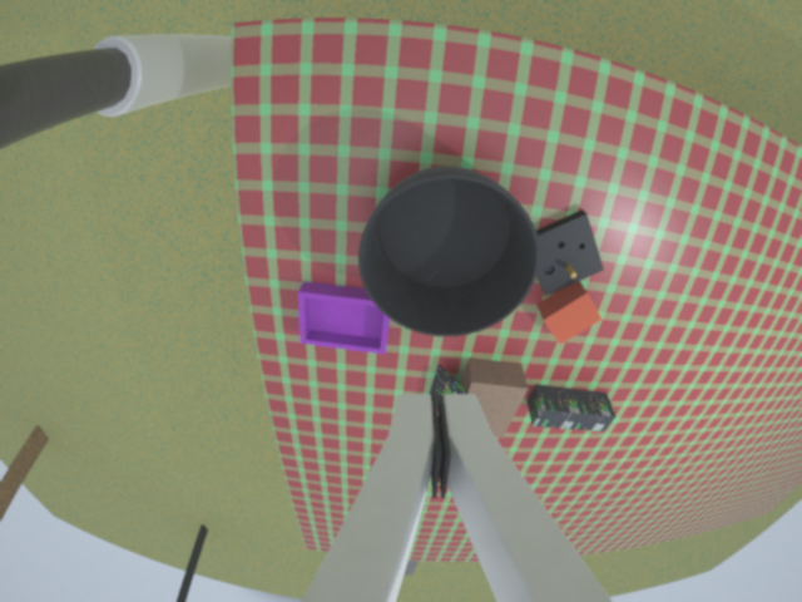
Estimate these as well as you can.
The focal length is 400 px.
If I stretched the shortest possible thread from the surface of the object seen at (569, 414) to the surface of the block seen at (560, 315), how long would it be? 0.096 m
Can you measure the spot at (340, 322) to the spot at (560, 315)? 0.256 m
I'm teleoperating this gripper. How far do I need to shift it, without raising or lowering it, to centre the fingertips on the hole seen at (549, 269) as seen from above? 0.175 m
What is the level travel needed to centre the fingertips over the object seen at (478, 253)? 0.076 m
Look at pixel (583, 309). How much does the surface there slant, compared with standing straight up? 90°
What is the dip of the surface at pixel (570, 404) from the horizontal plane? 90°
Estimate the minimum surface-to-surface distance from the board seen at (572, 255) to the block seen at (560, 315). 0.004 m
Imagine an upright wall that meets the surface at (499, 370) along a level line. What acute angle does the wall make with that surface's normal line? 90°
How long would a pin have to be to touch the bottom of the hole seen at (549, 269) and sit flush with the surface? 0.004 m
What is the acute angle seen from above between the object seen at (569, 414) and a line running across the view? 11°
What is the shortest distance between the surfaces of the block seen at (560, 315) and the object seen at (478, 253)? 0.069 m
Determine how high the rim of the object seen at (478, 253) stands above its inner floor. 0.070 m
